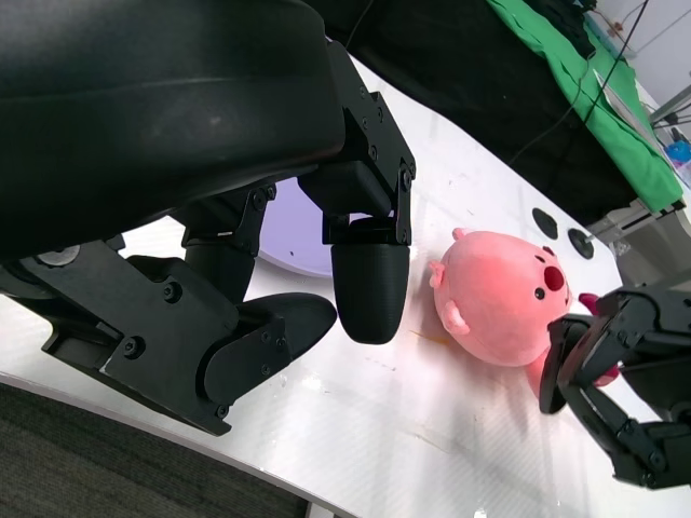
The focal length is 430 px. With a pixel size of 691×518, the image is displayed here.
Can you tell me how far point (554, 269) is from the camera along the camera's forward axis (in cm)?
34.9

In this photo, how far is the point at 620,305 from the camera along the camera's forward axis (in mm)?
217

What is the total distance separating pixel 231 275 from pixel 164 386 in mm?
48

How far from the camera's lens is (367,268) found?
0.134m

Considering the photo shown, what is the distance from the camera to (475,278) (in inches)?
13.44

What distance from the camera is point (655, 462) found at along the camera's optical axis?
0.202 m

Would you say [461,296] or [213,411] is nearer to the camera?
[213,411]

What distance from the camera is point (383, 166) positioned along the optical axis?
0.117 metres

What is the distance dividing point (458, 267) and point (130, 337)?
305 millimetres

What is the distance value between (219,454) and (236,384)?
0.552 ft

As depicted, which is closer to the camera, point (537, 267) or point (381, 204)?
point (381, 204)

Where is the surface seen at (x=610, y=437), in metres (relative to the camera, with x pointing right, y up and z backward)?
(0.127, -0.087, -0.207)

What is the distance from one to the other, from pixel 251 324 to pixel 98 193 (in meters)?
0.059

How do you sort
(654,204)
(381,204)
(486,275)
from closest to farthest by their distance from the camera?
(381,204) < (486,275) < (654,204)

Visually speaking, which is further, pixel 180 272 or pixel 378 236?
pixel 378 236

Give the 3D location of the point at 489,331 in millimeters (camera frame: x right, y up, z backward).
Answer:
(109, -57, -336)

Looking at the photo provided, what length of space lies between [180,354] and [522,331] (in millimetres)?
300

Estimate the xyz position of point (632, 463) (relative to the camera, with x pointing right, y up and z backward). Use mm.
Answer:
(137, -100, -207)

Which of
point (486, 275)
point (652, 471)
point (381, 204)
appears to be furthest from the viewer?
point (486, 275)

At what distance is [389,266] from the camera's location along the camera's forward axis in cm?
13.3

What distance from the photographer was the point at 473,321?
1.114 feet

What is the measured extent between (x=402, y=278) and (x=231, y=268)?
0.174ft

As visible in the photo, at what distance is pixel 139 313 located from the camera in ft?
0.255
